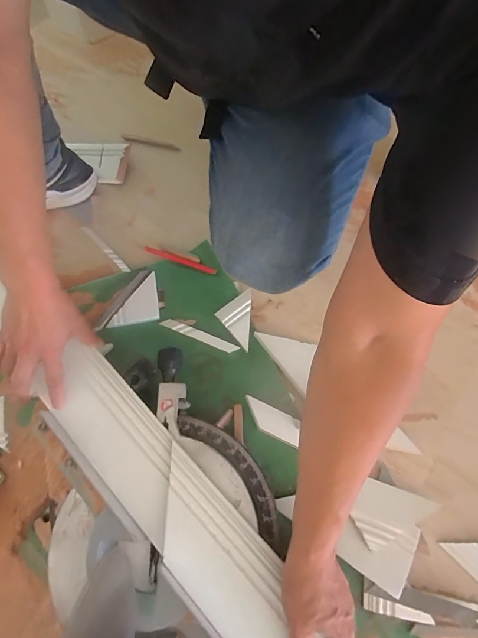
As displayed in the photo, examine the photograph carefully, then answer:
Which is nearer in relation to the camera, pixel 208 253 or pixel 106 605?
pixel 106 605

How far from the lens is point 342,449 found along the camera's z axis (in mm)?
332

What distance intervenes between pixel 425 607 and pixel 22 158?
76.0 centimetres

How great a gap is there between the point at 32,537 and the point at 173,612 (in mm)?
244

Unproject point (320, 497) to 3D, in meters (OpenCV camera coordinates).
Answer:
(0.084, 0.182, 0.348)

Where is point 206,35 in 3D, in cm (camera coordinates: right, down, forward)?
(-2.4, -20.9, 25.1)

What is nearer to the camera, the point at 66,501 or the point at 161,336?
the point at 66,501

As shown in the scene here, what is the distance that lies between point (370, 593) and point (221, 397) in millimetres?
346

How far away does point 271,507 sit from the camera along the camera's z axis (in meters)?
0.477

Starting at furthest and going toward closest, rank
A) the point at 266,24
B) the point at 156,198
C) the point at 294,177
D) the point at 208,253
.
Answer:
the point at 156,198 → the point at 208,253 → the point at 294,177 → the point at 266,24

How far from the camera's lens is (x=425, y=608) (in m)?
0.474

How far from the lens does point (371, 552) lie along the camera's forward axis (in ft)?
1.575

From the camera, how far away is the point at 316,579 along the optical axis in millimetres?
361

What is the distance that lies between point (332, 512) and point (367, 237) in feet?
0.890

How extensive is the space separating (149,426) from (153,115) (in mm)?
970

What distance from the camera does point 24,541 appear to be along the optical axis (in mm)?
488

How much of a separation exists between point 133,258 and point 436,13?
22.82 inches

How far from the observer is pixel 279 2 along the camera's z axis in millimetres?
204

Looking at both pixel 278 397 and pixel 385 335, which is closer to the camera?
pixel 385 335

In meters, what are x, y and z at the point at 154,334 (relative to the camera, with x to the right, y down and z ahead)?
(-0.154, 0.027, 0.621)

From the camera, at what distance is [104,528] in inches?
16.43

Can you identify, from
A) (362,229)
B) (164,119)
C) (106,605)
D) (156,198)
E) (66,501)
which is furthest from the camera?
(164,119)

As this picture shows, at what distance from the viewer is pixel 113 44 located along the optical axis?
95.3 cm
